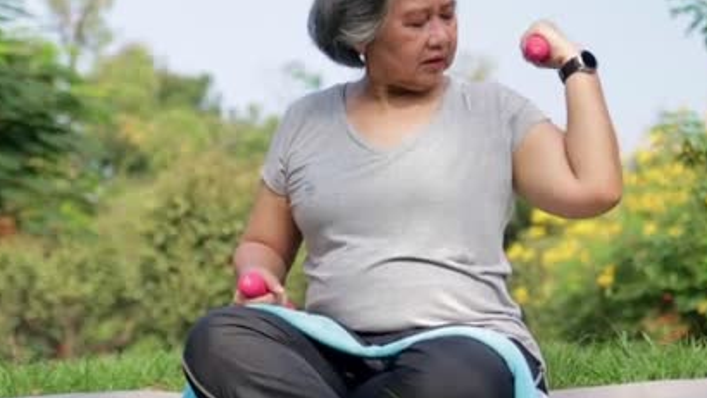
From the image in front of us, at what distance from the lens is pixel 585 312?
894 cm

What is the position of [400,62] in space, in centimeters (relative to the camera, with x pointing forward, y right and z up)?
(303, 10, 29)

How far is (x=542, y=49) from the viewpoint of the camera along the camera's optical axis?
2967 millimetres

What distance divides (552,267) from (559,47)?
22.6 ft

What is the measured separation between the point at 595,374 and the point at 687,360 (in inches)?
10.5

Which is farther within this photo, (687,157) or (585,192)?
(687,157)

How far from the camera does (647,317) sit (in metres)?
8.56

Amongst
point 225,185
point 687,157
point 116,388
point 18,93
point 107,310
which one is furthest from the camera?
point 107,310

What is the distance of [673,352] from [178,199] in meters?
8.05

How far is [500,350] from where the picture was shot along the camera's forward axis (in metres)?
2.86

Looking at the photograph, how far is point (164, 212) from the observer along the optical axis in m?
12.0

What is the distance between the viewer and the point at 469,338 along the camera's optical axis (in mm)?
2851

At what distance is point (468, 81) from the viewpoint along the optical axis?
3.19 meters

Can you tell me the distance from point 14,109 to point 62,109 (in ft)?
1.44

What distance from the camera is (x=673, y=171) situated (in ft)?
29.2

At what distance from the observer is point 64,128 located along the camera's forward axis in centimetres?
962

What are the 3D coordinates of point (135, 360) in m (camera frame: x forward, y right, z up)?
(4.96, -0.77, -0.57)

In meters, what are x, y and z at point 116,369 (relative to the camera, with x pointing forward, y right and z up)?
(4.65, -0.78, -0.56)

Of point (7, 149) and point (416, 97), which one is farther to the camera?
point (7, 149)

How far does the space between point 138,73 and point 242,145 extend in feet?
22.5

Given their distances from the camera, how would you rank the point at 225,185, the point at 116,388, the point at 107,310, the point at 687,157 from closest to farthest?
the point at 116,388, the point at 687,157, the point at 225,185, the point at 107,310

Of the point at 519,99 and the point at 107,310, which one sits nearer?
the point at 519,99

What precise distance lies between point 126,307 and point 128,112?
1427 centimetres
